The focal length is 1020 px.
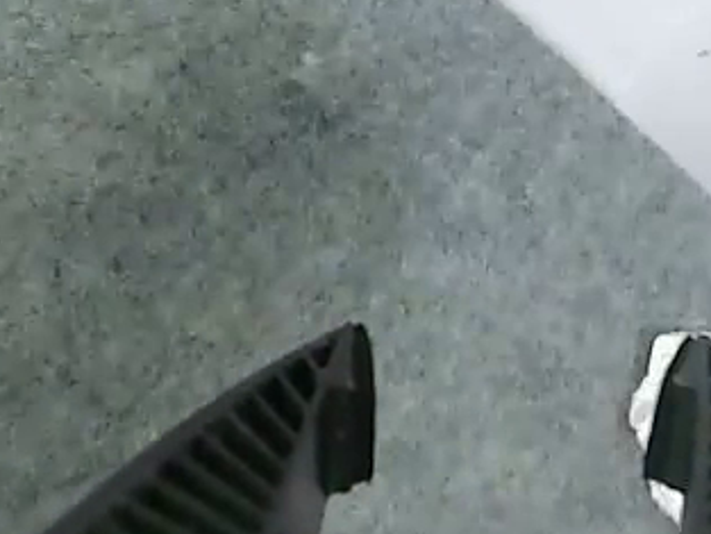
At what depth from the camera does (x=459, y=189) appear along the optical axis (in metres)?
0.324

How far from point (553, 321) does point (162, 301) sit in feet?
0.384

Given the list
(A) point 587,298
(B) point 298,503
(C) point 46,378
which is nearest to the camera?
(B) point 298,503

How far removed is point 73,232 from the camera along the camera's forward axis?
0.955 feet

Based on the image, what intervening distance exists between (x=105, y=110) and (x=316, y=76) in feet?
0.213

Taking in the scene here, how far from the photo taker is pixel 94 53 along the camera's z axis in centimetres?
31.1

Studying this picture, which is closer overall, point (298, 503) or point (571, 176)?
point (298, 503)

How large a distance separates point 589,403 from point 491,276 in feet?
0.159

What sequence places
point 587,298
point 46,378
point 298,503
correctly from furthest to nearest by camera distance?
point 587,298, point 46,378, point 298,503

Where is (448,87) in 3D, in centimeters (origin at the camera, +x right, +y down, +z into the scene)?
(3.1, -6.0, 33.6)

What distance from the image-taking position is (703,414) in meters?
0.111

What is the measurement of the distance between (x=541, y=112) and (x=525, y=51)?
24 mm

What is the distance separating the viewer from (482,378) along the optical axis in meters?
0.304

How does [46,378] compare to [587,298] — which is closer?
[46,378]

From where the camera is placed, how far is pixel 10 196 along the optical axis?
11.43 inches

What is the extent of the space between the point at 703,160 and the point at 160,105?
17.9cm

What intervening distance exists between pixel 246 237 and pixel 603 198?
0.119m

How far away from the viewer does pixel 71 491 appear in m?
0.270

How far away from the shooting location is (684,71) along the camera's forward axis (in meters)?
0.324

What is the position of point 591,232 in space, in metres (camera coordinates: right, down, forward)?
(0.077, -0.011, 0.329)

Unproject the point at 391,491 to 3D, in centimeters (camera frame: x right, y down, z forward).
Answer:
(1.0, 6.1, 28.7)

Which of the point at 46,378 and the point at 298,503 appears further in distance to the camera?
the point at 46,378

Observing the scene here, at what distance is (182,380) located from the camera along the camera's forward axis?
0.933 feet
